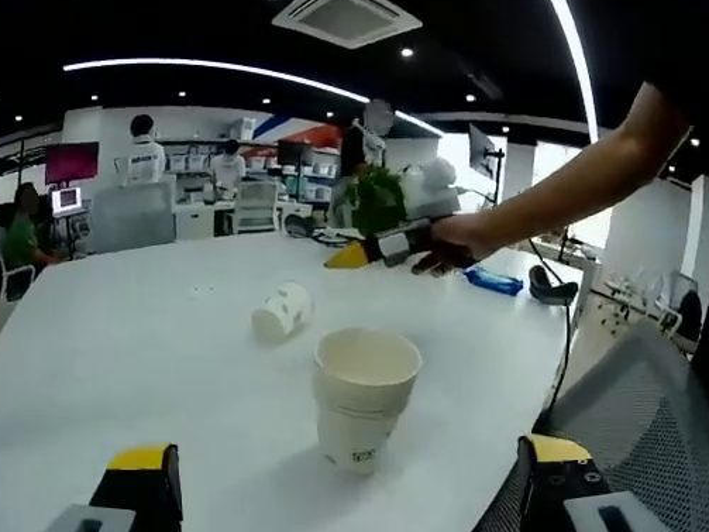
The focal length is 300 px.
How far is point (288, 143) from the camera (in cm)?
374.7
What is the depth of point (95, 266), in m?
0.68
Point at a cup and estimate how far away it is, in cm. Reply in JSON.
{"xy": [365, 369], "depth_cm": 22.7}
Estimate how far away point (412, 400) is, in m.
0.32
